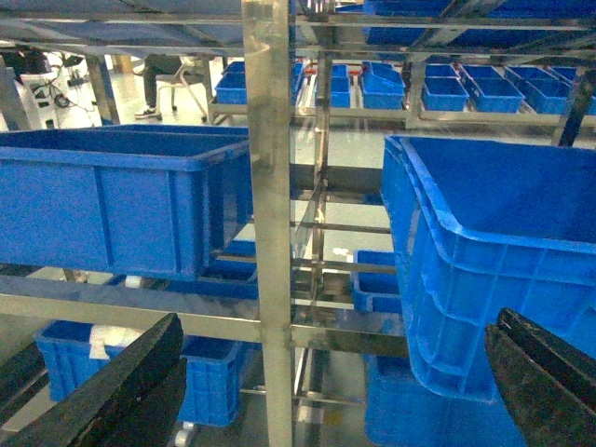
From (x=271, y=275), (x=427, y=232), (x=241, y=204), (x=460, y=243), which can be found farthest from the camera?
(x=241, y=204)

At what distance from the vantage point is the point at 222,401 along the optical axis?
75.0 cm

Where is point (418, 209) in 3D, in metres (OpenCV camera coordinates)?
(0.118, -0.030, 0.408)

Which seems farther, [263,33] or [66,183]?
[66,183]

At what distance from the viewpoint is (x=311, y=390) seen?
110.5cm

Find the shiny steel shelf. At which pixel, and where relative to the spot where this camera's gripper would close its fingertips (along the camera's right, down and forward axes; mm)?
(270, 233), offset (-49, -26, 292)

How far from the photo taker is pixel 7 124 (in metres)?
1.078

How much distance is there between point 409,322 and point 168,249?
0.326 meters

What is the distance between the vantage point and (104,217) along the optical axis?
1.637 ft

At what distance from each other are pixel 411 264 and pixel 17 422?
0.960m

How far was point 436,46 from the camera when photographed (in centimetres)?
75.9

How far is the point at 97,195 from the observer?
1.587ft

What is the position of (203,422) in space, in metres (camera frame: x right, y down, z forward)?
(-0.221, 0.387, 0.778)

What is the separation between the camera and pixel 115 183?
482 mm

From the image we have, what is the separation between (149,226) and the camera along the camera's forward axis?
49.8 cm

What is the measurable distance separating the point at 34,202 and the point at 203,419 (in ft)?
1.731

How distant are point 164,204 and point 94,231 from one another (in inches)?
4.56

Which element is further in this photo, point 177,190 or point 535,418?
point 177,190
